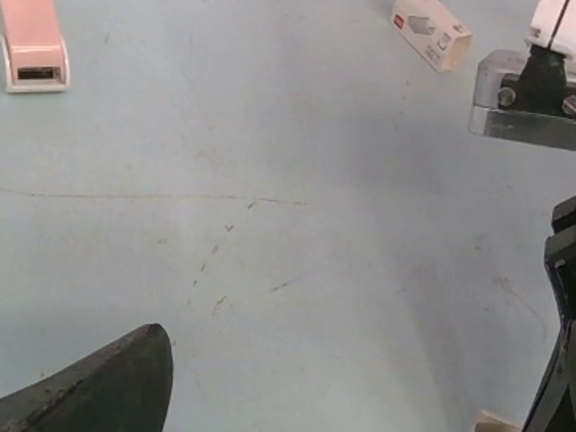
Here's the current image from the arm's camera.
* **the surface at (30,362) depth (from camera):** 26.3 cm.
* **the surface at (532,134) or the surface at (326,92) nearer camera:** The surface at (532,134).
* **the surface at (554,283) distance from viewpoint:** 20.0 cm.
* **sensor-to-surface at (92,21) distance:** 39.1 cm.
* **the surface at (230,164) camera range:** 35.2 cm.
